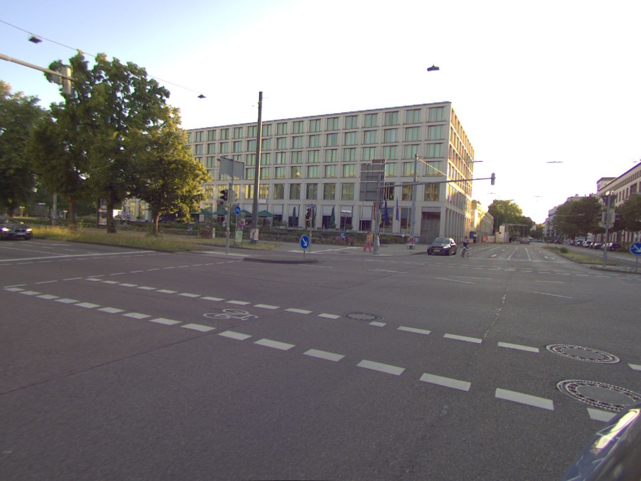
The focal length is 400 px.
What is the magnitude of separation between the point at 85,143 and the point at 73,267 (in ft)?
93.6

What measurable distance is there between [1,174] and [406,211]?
192 ft

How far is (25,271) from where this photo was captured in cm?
1097

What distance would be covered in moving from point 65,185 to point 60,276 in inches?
1359

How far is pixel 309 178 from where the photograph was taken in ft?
256

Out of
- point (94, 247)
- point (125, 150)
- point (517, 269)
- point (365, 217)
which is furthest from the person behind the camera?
point (365, 217)

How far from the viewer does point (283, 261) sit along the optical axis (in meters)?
16.8

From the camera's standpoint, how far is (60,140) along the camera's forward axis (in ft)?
118

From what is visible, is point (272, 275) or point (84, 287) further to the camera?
point (272, 275)

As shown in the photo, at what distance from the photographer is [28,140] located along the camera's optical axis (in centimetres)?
3899

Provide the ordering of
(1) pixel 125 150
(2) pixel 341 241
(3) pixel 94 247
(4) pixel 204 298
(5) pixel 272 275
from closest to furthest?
(4) pixel 204 298 → (5) pixel 272 275 → (3) pixel 94 247 → (1) pixel 125 150 → (2) pixel 341 241

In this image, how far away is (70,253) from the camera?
54.0 feet

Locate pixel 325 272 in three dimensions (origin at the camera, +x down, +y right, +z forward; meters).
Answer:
(1.05, 0.16, 13.71)

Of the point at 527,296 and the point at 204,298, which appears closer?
the point at 204,298

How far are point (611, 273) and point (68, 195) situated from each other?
43644 mm

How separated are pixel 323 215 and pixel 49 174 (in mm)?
47704

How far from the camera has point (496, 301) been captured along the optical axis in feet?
30.2

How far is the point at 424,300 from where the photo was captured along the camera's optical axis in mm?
8995

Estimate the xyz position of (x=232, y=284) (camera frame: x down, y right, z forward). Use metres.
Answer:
(1.10, -2.25, 10.09)

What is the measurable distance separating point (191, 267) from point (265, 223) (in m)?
64.9

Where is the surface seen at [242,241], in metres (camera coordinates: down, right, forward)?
(0.12, -6.52, 32.67)

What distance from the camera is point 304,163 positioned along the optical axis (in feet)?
257

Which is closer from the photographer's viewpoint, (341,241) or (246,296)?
(246,296)
